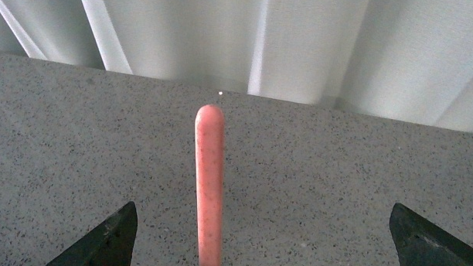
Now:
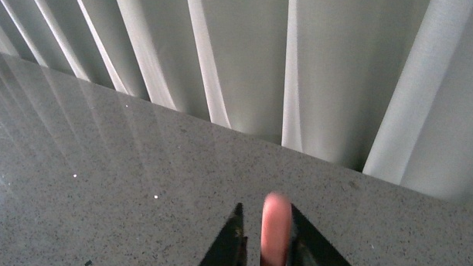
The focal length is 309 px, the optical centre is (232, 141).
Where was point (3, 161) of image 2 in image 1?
out of view
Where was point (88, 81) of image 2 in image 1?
out of view
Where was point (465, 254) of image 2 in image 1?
[161, 121]
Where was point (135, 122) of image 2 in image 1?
out of view
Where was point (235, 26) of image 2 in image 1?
out of view
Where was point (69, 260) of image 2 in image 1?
out of view
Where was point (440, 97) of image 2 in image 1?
out of view
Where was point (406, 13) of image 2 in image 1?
out of view
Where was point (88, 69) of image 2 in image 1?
out of view
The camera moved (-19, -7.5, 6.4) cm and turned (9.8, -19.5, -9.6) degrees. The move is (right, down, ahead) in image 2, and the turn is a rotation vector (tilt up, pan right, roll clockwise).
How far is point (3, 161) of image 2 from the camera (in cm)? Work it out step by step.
Match in image 1: out of view, so can't triangulate
Depth ≈ 52.2 cm
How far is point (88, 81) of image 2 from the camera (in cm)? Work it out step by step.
Match in image 1: out of view, so can't triangulate
Depth ≈ 71.9 cm
